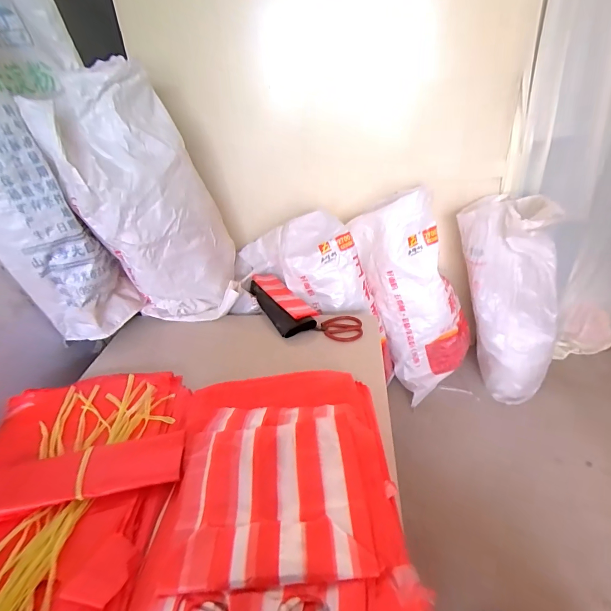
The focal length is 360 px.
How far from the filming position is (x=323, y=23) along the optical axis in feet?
3.814

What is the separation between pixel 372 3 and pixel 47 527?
1577 mm

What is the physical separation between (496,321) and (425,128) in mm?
715

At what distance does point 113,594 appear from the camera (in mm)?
545

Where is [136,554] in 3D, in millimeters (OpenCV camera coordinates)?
(-279, 410, 587)

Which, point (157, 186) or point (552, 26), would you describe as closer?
point (157, 186)

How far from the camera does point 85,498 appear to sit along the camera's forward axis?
0.644 m

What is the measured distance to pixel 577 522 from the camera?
1.030 metres

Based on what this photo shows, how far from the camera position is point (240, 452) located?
654mm

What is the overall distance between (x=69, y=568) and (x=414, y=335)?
1051 millimetres

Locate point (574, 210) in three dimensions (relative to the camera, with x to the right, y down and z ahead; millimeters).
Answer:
(970, -344, 1285)

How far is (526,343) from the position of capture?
3.931 feet

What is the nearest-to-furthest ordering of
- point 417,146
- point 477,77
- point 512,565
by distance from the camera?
point 512,565, point 477,77, point 417,146

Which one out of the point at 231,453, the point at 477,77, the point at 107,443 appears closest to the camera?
the point at 231,453

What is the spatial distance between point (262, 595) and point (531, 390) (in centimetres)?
112.1

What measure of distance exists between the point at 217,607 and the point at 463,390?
3.572ft

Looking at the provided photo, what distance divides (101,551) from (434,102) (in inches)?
58.46

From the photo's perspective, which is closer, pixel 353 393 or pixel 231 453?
pixel 231 453

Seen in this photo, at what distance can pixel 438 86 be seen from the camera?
3.920 ft

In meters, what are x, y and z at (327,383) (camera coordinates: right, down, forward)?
(0.050, 0.178, 0.815)

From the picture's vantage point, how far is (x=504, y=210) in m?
1.042

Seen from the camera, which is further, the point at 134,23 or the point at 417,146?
the point at 417,146

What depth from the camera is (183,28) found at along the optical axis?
3.686 ft
